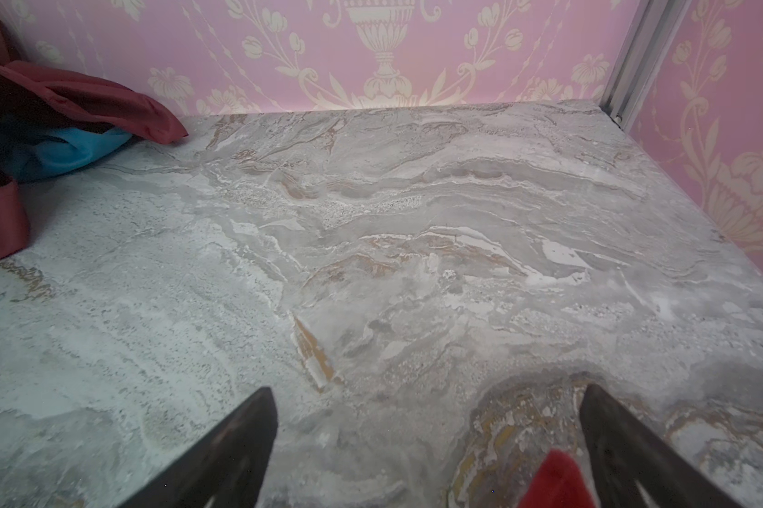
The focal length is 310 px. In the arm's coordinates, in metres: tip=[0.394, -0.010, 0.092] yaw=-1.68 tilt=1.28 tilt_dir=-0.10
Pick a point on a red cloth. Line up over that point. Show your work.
Red cloth: pixel (85, 92)
Going straight down, the gripper lands at: (423, 468)
Gap right in the picture ≈ -0.337 m
Gap up in the picture ≈ 0.279 m
Picture right, in the arm's axes = (cos(yaw), sin(yaw)) = (cos(-1.68), sin(-1.68)) = (-0.109, -0.994)
Picture up, in the arm's axes = (-sin(yaw), cos(yaw)) = (0.994, -0.109)
Move = gap right * picture right + gap up * picture up = -0.337 * (-0.109, -0.994) + 0.279 * (0.994, -0.109) = (0.314, 0.305) m
New position = tip + move = (0.394, -0.010) + (0.314, 0.305) = (0.708, 0.295) m
Length of the move = sqrt(0.314^2 + 0.305^2) = 0.438 m
Lined up before the move (within 0.02 m)? 0.438 >= 0.02, so no
